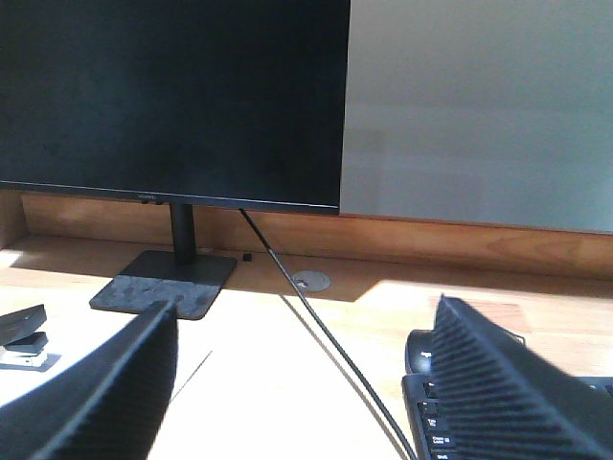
For this image, is the surface at 69,426 less than 10 centimetres away from the camera? (yes/no)
Yes.
The surface at 59,208 closer than 150 centimetres to the lens? (yes/no)
Yes.
Which object has the greater depth, the surface at 419,375 or the surface at 257,205?
The surface at 257,205.
Report the depth value at the surface at 191,68.
60 centimetres.
